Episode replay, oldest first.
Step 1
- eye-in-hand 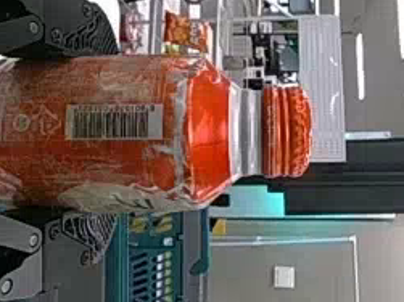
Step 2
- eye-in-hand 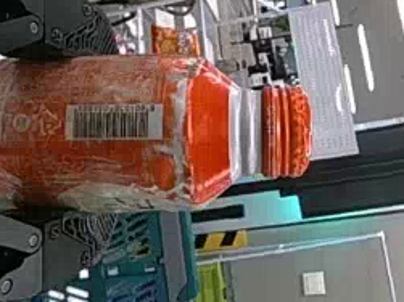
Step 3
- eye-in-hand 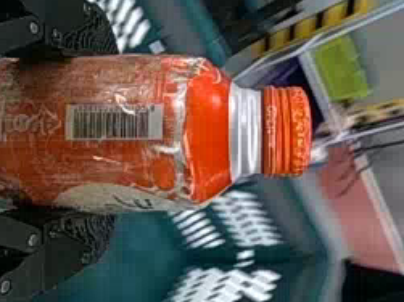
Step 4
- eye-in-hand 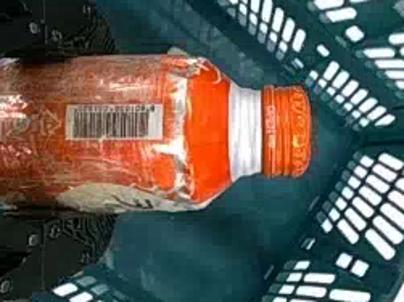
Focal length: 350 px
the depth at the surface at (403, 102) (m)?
0.29 m.
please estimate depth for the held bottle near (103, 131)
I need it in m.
0.14 m.
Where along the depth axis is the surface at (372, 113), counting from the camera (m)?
0.33 m.
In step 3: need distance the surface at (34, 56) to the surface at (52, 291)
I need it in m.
0.37 m.
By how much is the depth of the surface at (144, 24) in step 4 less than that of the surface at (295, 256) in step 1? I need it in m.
1.83 m.
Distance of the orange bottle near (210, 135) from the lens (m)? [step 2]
0.13 m.
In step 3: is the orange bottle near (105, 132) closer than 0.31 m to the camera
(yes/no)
Yes.
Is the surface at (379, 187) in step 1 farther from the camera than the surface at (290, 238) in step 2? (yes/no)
No.
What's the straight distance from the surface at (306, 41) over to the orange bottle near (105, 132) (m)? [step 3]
2.06 m.
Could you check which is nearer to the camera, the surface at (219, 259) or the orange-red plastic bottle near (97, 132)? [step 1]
The orange-red plastic bottle near (97, 132).
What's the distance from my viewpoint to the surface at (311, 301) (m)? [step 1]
2.14 m.
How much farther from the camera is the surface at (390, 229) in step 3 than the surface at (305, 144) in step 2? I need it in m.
3.04 m.
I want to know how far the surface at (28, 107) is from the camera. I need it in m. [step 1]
0.14 m.
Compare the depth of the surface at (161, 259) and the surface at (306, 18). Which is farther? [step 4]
The surface at (161, 259).
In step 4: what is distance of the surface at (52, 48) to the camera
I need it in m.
0.14 m.
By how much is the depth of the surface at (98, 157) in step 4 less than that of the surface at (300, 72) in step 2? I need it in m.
1.33 m.
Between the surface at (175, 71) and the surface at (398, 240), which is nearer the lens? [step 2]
The surface at (175, 71).
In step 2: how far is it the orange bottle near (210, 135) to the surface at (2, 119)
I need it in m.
0.08 m.
